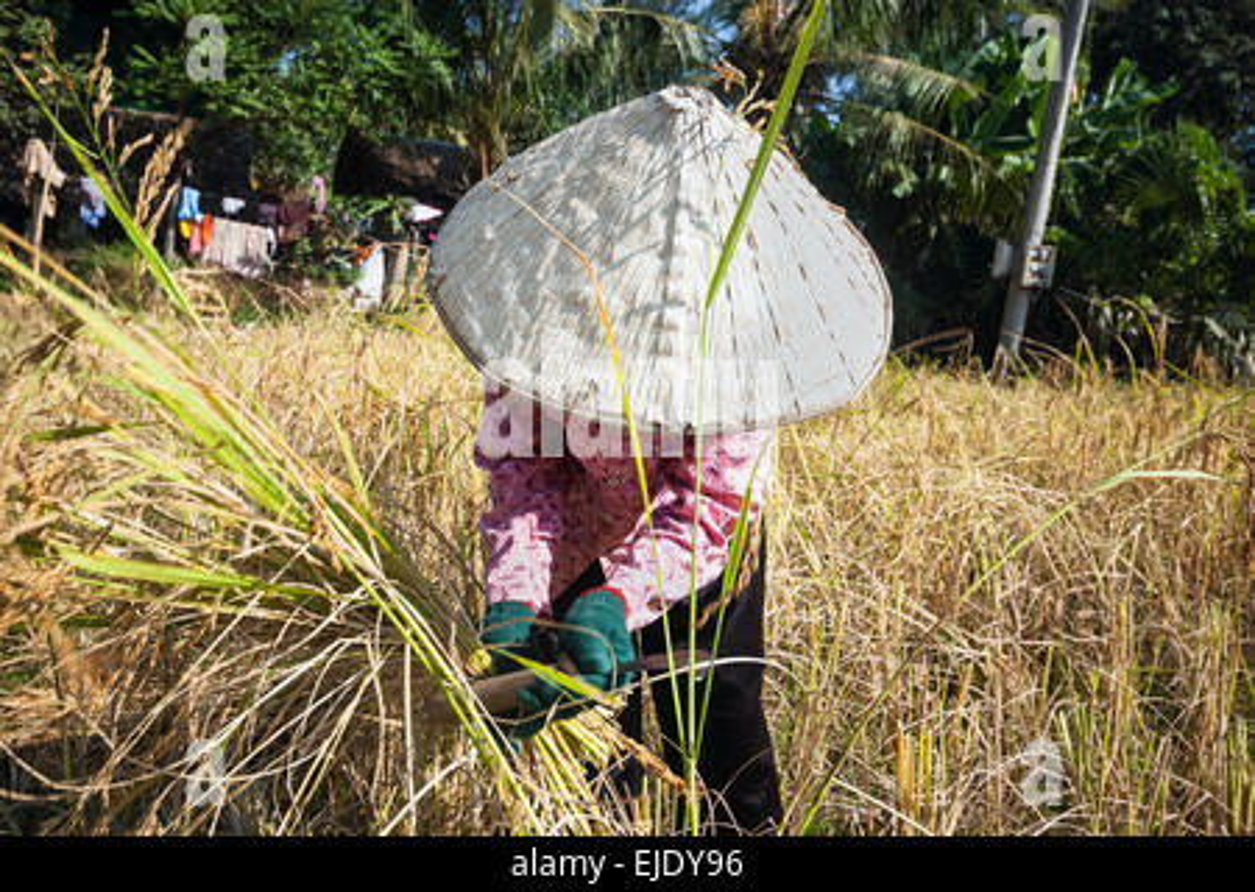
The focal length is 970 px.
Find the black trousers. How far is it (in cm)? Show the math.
Pixel: (726, 712)
Edges: (684, 600), (740, 832)
Apparent span = √((740 - 684)² + (832 - 600)²) = 239 px
Actual span ≈ 30.3 cm
Distance = focal length × actual span / apparent span = 970 × 30.3 / 239 = 123.0 cm
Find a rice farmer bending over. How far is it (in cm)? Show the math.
Pixel: (690, 394)
Edges: (634, 790), (645, 98)
Apparent span = √((645 - 634)² + (790 - 98)²) = 692 px
Actual span ≈ 71.0 cm
Distance = focal length × actual span / apparent span = 970 × 71.0 / 692 = 99.5 cm
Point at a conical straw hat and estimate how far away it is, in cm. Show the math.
Pixel: (662, 277)
Edges: (439, 238), (885, 316)
Apparent span = √((885 - 439)² + (316 - 238)²) = 453 px
Actual span ≈ 45.4 cm
Distance = focal length × actual span / apparent span = 970 × 45.4 / 453 = 97.2 cm
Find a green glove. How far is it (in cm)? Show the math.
Pixel: (587, 656)
Edges: (522, 737), (623, 603)
Apparent span = √((623 - 522)² + (737 - 603)²) = 168 px
Actual span ≈ 16.4 cm
Distance = focal length × actual span / apparent span = 970 × 16.4 / 168 = 94.7 cm
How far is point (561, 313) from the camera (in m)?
0.97
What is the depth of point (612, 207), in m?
0.98
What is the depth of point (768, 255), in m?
0.97
